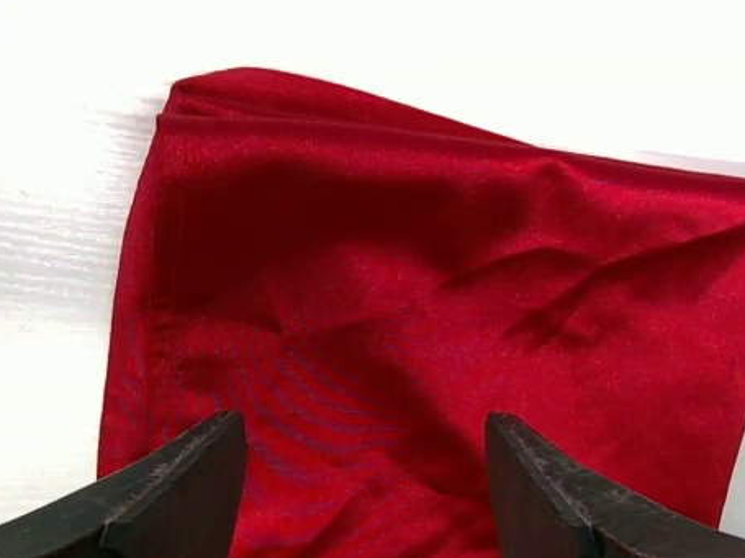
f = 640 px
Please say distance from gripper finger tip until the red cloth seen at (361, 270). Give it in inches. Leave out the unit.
3.1
